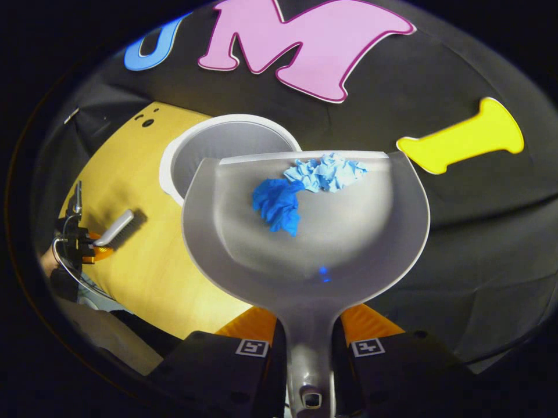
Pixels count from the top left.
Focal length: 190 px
**Compared with the spot at 231,281, is the spot at 226,162 closer to the camera?**
no

**From the camera's viewpoint, is the spot at 369,165 closer in than the spot at 239,287?**
no

**From the spot at 239,287, how far is the spot at 312,245?**
It comes to 76 mm.

**What depth would a depth sensor at the camera report for the spot at 160,201?**
Somewhere near 410 mm.

**The spot at 312,245 is how far from the camera?**
About 162 mm.

